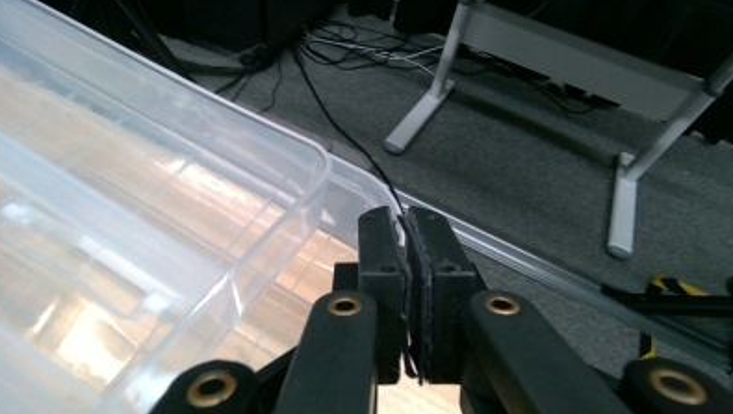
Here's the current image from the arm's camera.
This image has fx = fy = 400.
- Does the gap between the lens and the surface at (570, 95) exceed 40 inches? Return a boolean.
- True
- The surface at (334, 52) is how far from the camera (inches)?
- 66.8 inches
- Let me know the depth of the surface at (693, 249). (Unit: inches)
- 51.0 inches
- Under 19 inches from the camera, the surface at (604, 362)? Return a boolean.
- False
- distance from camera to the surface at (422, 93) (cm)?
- 161.2 centimetres
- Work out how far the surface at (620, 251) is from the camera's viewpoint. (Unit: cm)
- 121.2 centimetres
